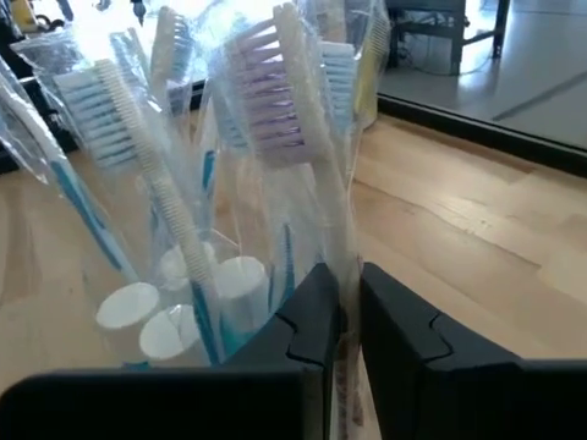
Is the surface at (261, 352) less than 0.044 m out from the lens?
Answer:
No
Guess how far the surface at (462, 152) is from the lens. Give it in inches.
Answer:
15.2 in
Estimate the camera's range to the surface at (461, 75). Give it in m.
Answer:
2.918 m
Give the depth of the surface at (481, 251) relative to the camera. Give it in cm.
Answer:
27.6 cm
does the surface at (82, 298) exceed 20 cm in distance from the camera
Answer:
Yes
